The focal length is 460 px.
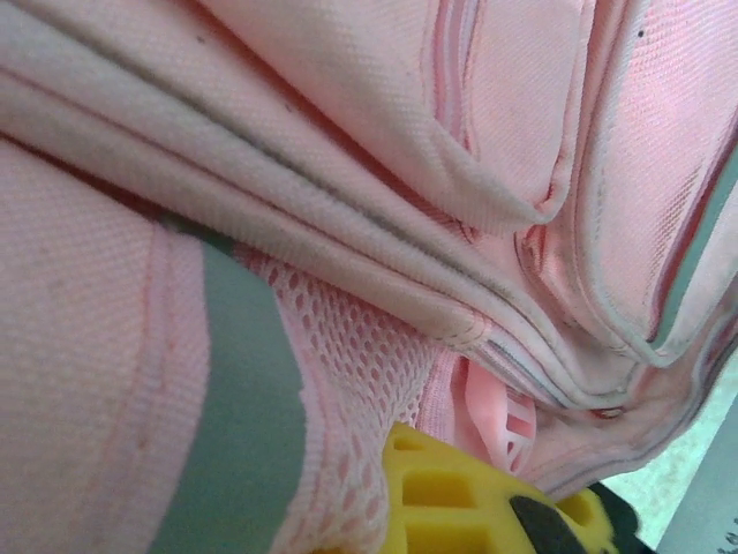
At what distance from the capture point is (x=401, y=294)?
3.56 inches

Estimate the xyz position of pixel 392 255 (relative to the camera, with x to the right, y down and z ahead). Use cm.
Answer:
(0.6, -0.5, 8.6)

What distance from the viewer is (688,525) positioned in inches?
24.00

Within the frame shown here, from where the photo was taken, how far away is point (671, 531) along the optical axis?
62.4 cm

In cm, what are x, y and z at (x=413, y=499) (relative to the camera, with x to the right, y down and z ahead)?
(0.8, 3.5, 7.2)

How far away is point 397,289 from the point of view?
9.0 centimetres

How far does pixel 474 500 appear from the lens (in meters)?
0.07

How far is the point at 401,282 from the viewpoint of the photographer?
0.296ft

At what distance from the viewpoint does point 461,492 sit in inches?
2.74

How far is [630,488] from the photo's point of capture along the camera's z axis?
1.532 ft

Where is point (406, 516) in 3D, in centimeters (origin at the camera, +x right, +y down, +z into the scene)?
(0.6, 3.1, 5.9)

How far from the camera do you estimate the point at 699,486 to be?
0.61 m
